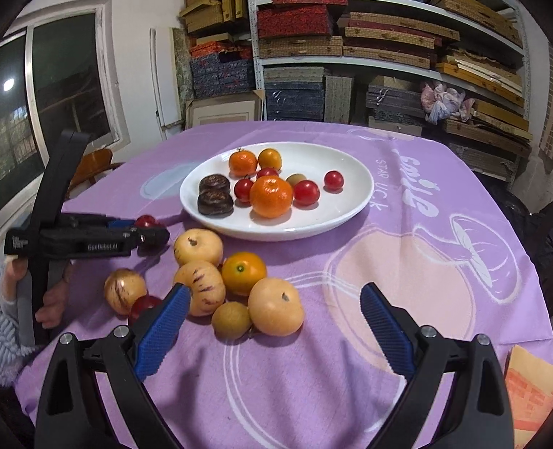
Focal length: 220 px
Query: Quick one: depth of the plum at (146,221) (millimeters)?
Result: 221
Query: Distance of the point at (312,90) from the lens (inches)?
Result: 47.2
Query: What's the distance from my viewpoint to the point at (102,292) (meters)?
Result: 0.179
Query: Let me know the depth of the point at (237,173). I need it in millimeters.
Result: 330
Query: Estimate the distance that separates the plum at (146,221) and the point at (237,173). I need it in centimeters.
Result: 15.8
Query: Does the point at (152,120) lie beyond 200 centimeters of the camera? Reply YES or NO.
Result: NO.
